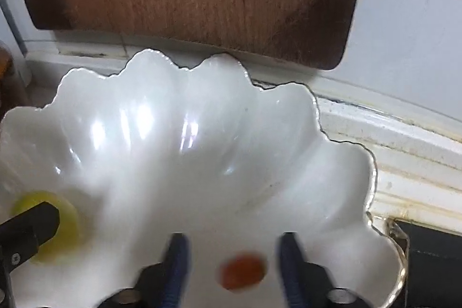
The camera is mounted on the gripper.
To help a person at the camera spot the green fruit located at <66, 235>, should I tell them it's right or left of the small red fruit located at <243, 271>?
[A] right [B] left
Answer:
[B] left
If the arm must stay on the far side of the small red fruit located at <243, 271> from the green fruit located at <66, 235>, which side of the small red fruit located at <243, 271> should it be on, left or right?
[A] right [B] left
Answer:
[A] right
